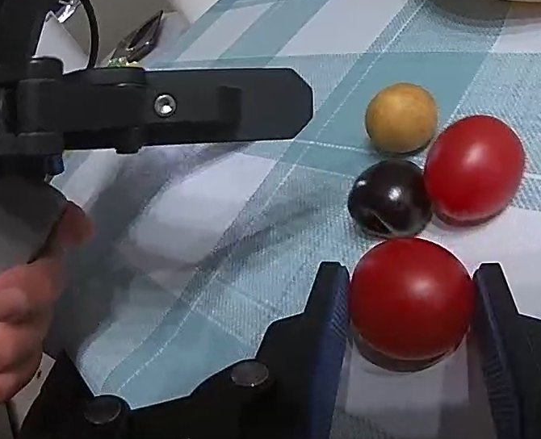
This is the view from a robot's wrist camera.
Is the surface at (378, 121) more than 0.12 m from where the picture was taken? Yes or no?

yes

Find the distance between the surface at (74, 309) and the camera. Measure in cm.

26.2 cm

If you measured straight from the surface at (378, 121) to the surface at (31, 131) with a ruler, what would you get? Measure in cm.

11.8 cm

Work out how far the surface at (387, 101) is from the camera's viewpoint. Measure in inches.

6.6 in

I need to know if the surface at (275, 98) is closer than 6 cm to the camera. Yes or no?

no

